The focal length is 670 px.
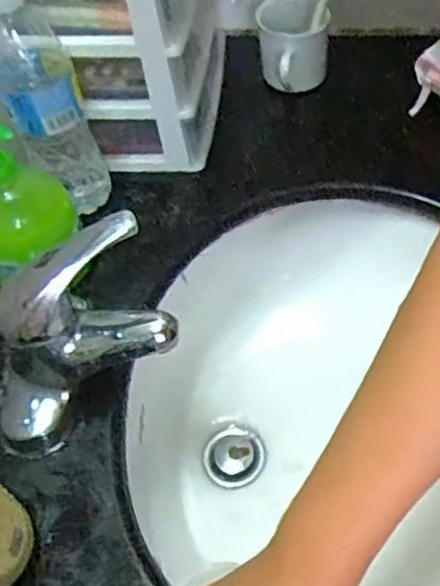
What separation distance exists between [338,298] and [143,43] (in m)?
0.32

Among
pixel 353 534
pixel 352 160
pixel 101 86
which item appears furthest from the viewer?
pixel 352 160

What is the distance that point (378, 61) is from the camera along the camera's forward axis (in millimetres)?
798

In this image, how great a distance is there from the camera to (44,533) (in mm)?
483

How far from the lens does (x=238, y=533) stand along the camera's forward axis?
0.64 metres

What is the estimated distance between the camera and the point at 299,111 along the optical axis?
0.81m

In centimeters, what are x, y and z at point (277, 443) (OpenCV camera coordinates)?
(6.0, 15.5, 68.1)

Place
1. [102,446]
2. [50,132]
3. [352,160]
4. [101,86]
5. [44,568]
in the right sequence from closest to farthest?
[44,568] < [102,446] < [50,132] < [101,86] < [352,160]

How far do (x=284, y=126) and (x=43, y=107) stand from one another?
312 mm

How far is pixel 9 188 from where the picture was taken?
543 millimetres

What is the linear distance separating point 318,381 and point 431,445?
1.186 feet

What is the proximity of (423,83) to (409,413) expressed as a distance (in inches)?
17.09

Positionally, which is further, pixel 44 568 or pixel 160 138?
pixel 160 138

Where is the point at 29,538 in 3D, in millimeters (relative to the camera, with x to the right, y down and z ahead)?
(-123, 161, 452)

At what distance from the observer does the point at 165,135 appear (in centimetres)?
66.7

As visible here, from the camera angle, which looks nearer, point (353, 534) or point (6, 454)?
point (353, 534)

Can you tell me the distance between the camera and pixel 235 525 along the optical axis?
63.9cm

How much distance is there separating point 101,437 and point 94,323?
89 millimetres

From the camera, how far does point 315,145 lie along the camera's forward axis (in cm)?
80.7

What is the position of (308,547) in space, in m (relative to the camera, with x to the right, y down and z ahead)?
(0.050, 0.141, 0.366)

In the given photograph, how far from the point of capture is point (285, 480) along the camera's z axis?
0.66m

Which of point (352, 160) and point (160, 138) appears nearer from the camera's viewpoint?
point (160, 138)

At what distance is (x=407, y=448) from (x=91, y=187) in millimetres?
447
